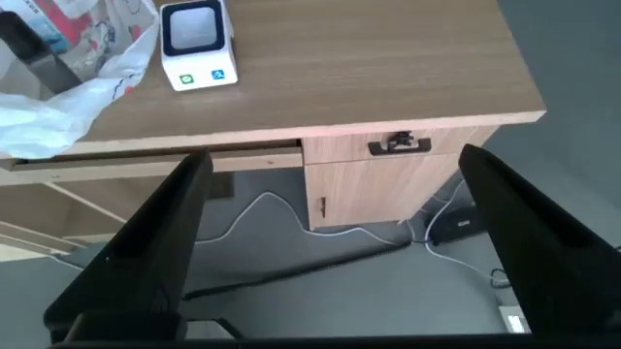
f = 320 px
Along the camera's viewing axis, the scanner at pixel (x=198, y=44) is 45 cm out.
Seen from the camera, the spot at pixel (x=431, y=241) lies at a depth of 107 cm.
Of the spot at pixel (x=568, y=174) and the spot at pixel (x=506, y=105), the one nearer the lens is the spot at pixel (x=506, y=105).
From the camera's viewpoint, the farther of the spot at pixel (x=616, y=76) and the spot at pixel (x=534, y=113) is the spot at pixel (x=616, y=76).
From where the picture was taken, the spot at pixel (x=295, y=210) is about 111 cm away.
